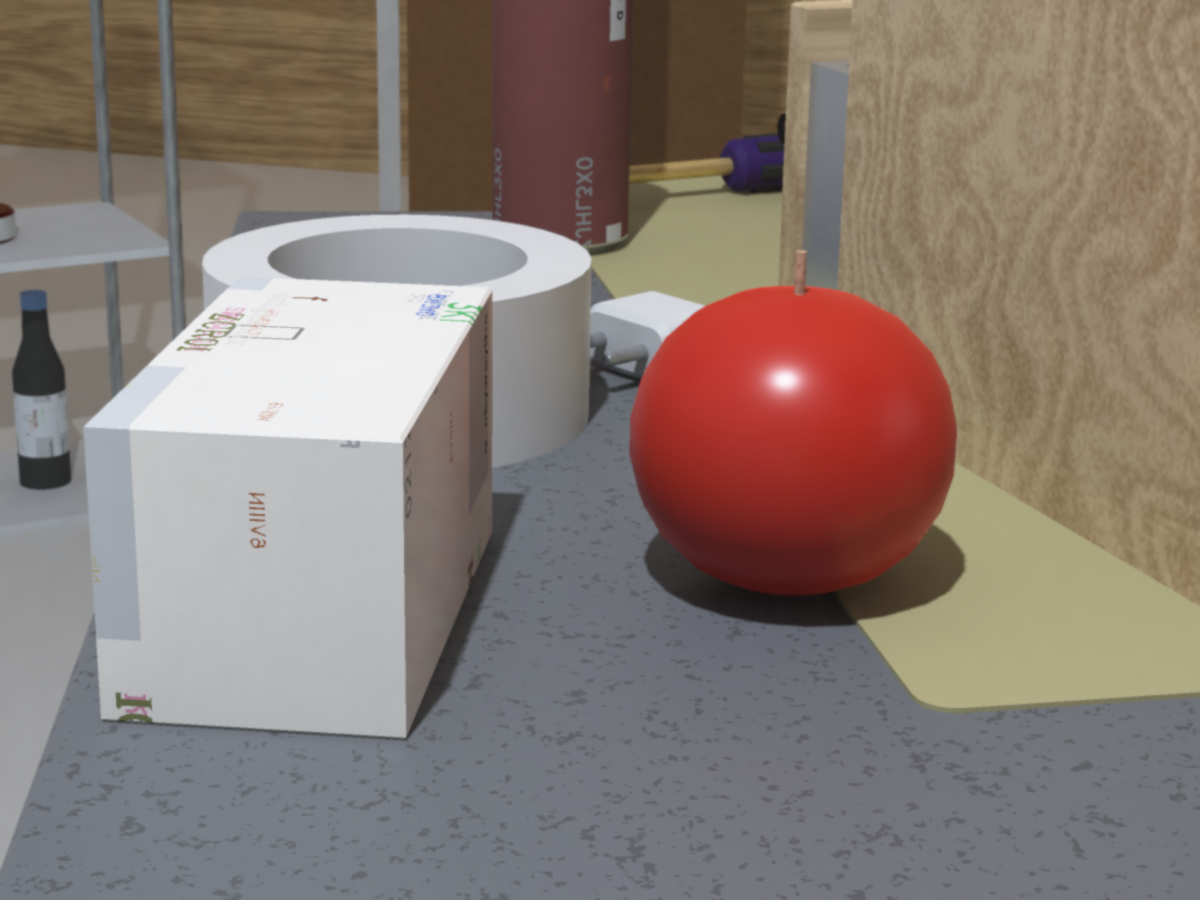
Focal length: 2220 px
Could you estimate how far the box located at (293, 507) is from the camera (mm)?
443
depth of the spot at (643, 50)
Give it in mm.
2887
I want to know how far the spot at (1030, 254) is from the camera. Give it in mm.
580
